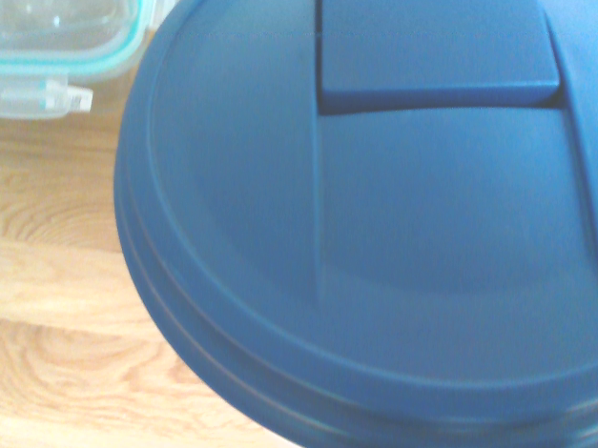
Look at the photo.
Prompt: Which is the far one, pixel <120, 425> or pixel <109, 161>?
[a] pixel <109, 161> [b] pixel <120, 425>
Response: [a]

Prompt: the depth at pixel <26, 86>?
[a] 57.0 inches [b] 13.5 inches [c] 6.6 inches [d] 27.7 inches
Response: [b]

Prompt: So how far away from us is pixel <63, 324> in this picture?
[a] 20.8 inches [b] 12.9 inches
Response: [b]

